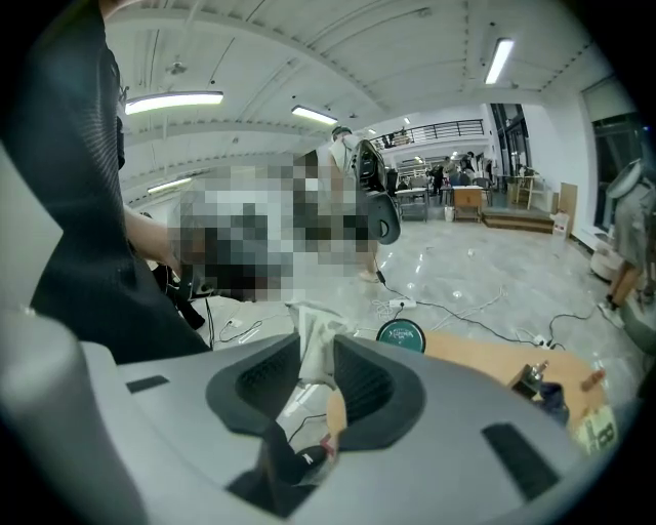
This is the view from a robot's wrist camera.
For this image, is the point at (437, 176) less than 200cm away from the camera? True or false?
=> false
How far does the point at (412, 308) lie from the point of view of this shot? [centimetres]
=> 117.1cm from the camera.
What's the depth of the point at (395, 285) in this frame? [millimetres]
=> The depth is 1508mm.
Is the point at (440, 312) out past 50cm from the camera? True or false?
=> true
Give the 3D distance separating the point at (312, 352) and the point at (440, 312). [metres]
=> Around 1.377m, point to point.
